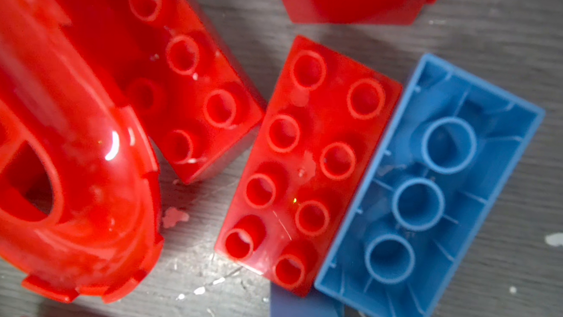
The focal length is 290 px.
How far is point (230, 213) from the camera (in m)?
0.084
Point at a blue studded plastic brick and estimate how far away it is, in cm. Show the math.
Pixel: (460, 132)
Endpoints: (365, 313), (485, 81)
Apparent size = sqrt((485 - 365)**2 + (313 - 81)**2) = 261 px
Real size ~ 6.2 cm
Distance = focal length * real size / apparent size = 290 * 6.2 / 261 = 6.9 cm
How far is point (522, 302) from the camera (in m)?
0.096
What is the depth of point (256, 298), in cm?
10.8
